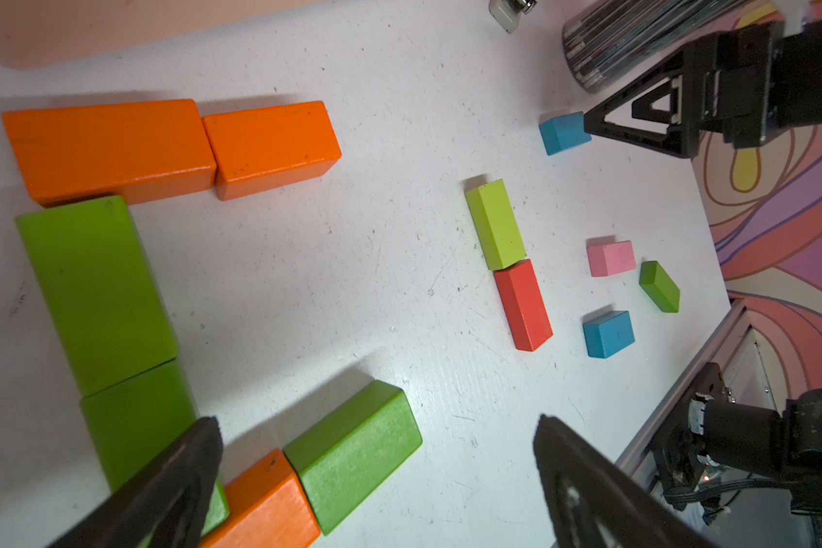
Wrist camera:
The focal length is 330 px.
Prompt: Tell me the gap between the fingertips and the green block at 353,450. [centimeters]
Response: about 6.2 cm

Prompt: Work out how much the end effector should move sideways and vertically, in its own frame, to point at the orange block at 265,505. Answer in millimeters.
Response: left 42 mm, down 51 mm

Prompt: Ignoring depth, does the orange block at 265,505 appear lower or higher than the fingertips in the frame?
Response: lower

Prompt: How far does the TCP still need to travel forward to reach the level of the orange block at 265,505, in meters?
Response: about 0.009 m

